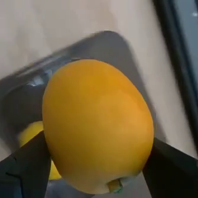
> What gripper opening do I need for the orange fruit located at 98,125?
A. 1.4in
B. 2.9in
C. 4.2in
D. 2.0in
D. 2.0in
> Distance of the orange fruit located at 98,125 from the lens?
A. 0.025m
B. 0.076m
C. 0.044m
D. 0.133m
B. 0.076m
